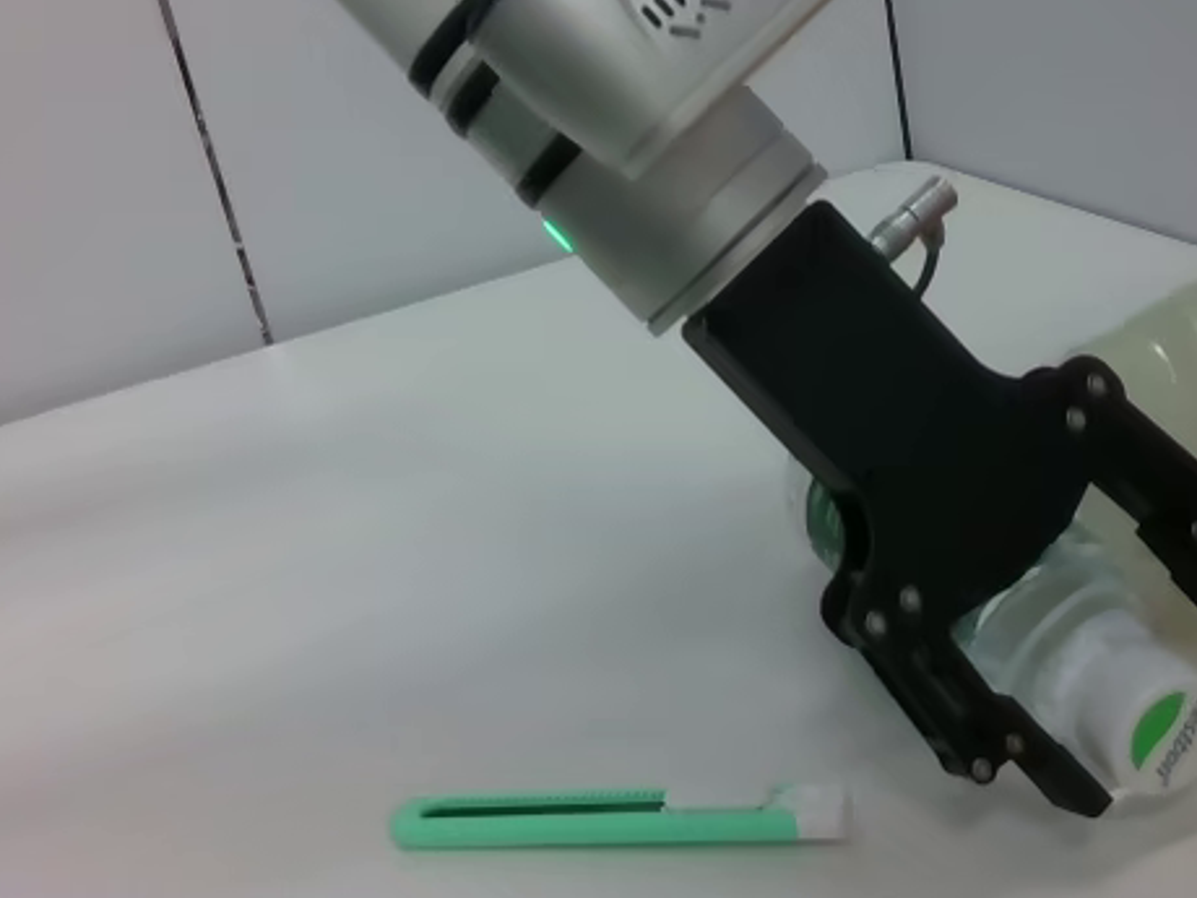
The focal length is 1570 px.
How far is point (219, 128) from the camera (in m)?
0.84
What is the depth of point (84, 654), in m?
0.57
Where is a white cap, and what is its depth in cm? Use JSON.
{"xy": [1151, 719], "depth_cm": 37.0}
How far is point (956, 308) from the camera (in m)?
0.74
